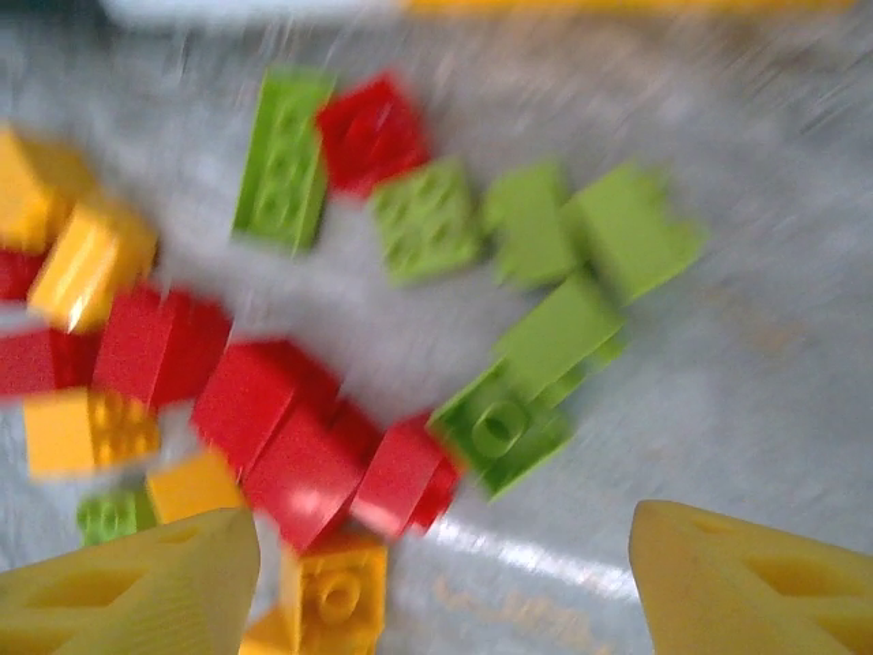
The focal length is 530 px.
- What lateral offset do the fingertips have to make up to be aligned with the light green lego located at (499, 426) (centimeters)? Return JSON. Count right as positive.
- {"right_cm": 1.8}
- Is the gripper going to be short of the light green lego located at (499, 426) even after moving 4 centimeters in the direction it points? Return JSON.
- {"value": true}
